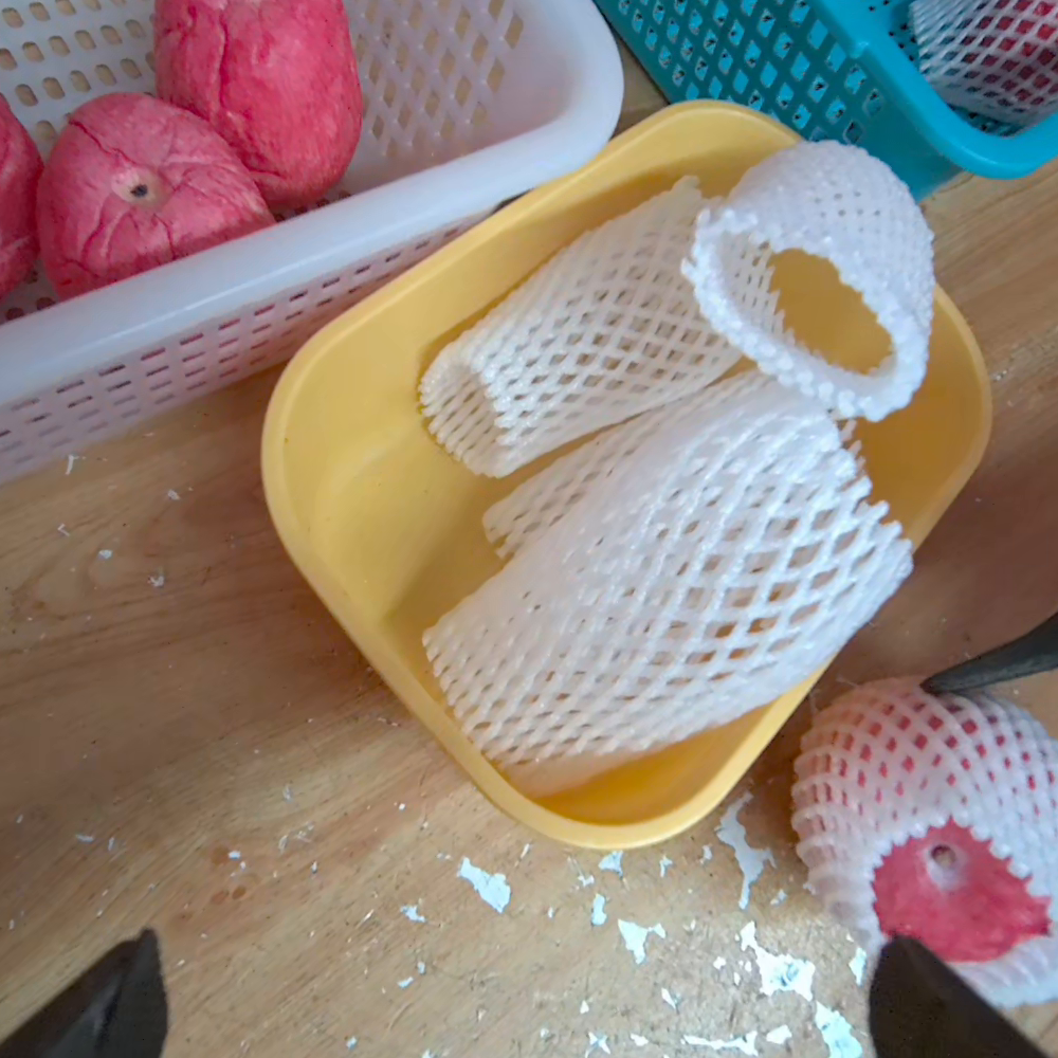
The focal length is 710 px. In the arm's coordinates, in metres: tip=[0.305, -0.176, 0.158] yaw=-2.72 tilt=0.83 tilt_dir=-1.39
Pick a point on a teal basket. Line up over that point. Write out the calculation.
Teal basket: at (778, 34)
Going straight down, the gripper lands at: (406, 894)
Gap right in the picture: about 0.118 m
Gap up in the picture: about 0.286 m
Picture right, in the arm's axes = (cos(yaw), sin(yaw)) = (cos(-2.72), sin(-2.72)) = (-0.912, -0.409)
Picture up, in the arm's axes = (-sin(yaw), cos(yaw)) = (0.409, -0.912)
Move = gap right * picture right + gap up * picture up = 0.118 * (-0.912, -0.409) + 0.286 * (0.409, -0.912) = (0.009, -0.309) m
Target = tip + move = (0.305, -0.176) + (0.009, -0.309) = (0.314, -0.485) m
Distance to move = sqrt(0.009^2 + (-0.309)^2) = 0.309 m
Lined up before moving (within 0.02 m)? 0.309 >= 0.02, so no
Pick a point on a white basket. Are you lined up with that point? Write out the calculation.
White basket: at (489, 60)
Going straight down, the gripper lands at: (406, 894)
Gap right in the picture: about 0.006 m
Gap up in the picture: about 0.232 m
Picture right, in the arm's axes = (cos(yaw), sin(yaw)) = (cos(-2.72), sin(-2.72)) = (-0.912, -0.409)
Picture up, in the arm's axes = (-sin(yaw), cos(yaw)) = (0.409, -0.912)
Move = gap right * picture right + gap up * picture up = 0.006 * (-0.912, -0.409) + 0.232 * (0.409, -0.912) = (0.089, -0.214) m
Target = tip + move = (0.305, -0.176) + (0.089, -0.214) = (0.394, -0.390) m
Distance to move = sqrt(0.089^2 + (-0.214)^2) = 0.232 m
Lined up (within 0.02 m)? 0.232 >= 0.02, so no
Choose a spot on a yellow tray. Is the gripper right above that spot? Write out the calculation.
Yellow tray: at (376, 506)
Going straight down, the gripper lands at: (406, 894)
Gap right in the picture: about -0.018 m
Gap up in the picture: about 0.120 m
Picture right, in the arm's axes = (cos(yaw), sin(yaw)) = (cos(-2.72), sin(-2.72)) = (-0.912, -0.409)
Picture up, in the arm's axes = (-sin(yaw), cos(yaw)) = (0.409, -0.912)
Move = gap right * picture right + gap up * picture up = -0.018 * (-0.912, -0.409) + 0.120 * (0.409, -0.912) = (0.065, -0.102) m
Target = tip + move = (0.305, -0.176) + (0.065, -0.102) = (0.370, -0.278) m
Distance to move = sqrt(0.065^2 + (-0.102)^2) = 0.121 m
Lined up (within 0.02 m)? 0.121 >= 0.02, so no
